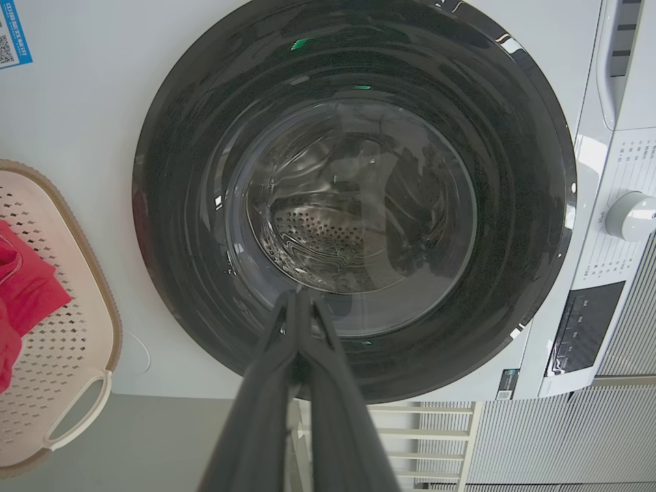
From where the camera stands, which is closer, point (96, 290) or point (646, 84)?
point (646, 84)

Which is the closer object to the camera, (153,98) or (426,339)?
(153,98)

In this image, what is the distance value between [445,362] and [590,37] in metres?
0.35

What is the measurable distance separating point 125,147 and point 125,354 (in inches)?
12.93

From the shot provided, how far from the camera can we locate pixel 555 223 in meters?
0.32

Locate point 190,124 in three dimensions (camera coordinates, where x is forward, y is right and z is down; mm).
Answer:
(310, -133, -118)

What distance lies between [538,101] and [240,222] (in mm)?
324

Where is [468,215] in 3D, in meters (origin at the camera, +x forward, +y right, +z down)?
(0.364, 0.149, -0.032)

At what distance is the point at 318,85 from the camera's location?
1.031 feet

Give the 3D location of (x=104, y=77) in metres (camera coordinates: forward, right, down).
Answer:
(0.319, -0.230, -0.174)

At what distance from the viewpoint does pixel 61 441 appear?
0.32 meters

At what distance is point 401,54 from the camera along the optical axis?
0.936 ft

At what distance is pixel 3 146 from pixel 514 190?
568 mm

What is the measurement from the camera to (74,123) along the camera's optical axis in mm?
341

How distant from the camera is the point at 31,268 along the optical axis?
0.33m

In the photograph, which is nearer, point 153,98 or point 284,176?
point 153,98

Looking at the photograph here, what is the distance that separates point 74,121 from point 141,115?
82 millimetres

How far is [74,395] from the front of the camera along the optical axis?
1.207ft

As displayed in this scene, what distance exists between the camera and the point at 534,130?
29.2 cm

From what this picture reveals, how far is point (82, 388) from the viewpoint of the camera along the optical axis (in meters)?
0.38

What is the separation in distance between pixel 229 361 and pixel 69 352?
20.7cm
